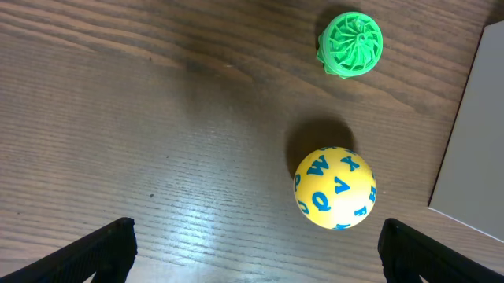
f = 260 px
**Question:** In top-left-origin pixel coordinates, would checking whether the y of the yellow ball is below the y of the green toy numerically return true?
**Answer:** no

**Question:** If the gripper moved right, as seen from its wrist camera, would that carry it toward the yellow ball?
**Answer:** yes

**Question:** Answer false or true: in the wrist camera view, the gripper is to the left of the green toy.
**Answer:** true

